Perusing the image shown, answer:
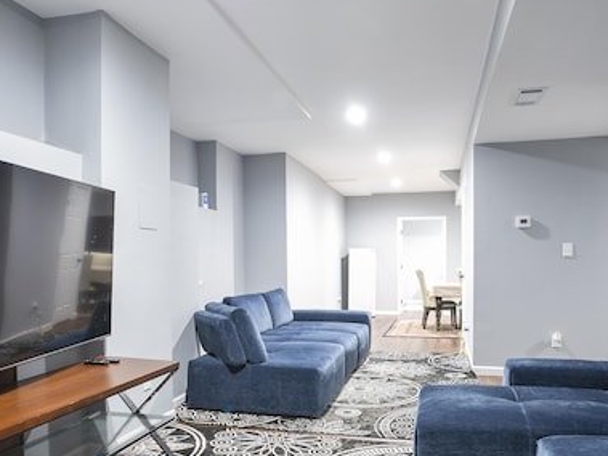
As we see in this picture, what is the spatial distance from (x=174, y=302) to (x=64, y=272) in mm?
1625

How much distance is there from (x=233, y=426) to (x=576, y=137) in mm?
4003

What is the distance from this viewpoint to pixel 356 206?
10.7 metres

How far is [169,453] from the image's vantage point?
2642 mm

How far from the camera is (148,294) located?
3.11m

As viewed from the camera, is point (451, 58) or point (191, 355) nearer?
point (451, 58)

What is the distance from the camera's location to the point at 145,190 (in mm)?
3111

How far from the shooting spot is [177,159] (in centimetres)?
525

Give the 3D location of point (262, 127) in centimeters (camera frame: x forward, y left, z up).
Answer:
(517, 43, 101)

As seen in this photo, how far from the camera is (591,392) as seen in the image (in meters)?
2.67

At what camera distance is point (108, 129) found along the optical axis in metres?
2.78

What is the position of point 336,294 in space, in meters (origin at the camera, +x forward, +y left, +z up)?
(9.44, -0.60, -1.27)

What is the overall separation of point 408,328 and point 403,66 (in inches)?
216

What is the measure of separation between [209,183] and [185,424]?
2853 millimetres

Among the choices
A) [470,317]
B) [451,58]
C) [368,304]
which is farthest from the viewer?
[368,304]

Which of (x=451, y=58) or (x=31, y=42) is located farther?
(x=451, y=58)

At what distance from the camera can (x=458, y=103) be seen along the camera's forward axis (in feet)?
14.8

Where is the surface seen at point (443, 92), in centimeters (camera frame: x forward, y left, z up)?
(422, -115, 111)

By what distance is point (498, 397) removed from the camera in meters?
2.62

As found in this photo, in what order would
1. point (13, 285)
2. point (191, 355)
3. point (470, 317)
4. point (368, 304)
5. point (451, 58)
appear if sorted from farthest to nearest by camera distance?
1. point (368, 304)
2. point (470, 317)
3. point (191, 355)
4. point (451, 58)
5. point (13, 285)

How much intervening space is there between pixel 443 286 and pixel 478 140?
3.73 m

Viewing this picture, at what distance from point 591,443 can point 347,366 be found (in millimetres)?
2773

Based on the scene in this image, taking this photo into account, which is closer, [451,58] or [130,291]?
[130,291]
